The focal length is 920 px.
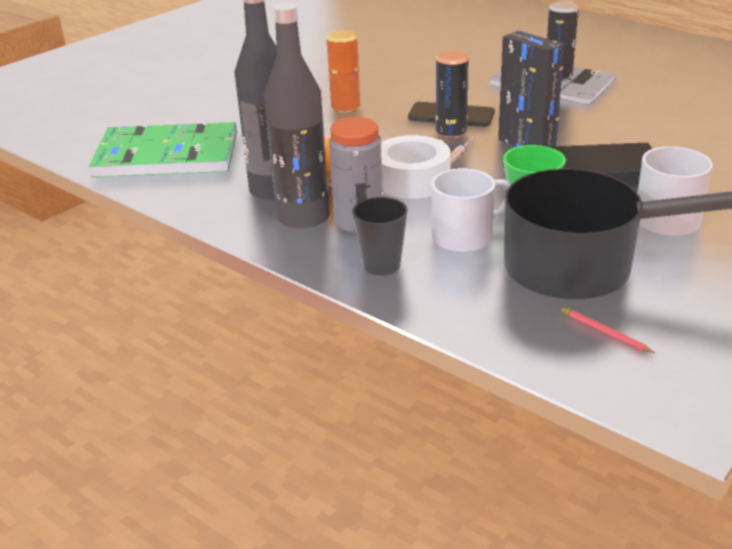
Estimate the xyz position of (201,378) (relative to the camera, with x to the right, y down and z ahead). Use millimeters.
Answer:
(-445, 281, 2508)

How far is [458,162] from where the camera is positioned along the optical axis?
1440 mm

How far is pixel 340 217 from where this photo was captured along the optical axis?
4.138 feet

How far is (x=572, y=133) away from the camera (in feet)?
4.97

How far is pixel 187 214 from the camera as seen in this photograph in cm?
133.4

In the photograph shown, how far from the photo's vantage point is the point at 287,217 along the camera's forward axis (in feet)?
4.22

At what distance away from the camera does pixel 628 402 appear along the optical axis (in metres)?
0.96

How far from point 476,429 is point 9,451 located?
1.16 meters

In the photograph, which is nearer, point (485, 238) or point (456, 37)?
point (485, 238)

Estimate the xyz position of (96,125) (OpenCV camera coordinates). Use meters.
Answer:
(-0.466, -0.258, 1.608)

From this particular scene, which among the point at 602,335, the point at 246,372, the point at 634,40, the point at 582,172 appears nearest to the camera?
the point at 602,335

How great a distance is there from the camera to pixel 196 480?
219.1 centimetres

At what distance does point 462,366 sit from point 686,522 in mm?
1235

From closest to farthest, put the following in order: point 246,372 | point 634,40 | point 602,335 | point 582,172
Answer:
1. point 602,335
2. point 582,172
3. point 634,40
4. point 246,372

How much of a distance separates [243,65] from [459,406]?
4.375ft

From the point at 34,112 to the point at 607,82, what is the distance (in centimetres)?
103.9

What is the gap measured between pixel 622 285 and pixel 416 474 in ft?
3.77

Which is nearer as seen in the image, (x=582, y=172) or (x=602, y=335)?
(x=602, y=335)

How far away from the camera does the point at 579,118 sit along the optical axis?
156.4 cm

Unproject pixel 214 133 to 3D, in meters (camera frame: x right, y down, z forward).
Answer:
(-0.249, -0.232, 1.518)

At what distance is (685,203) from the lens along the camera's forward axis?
3.629ft

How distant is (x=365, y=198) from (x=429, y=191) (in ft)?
0.49
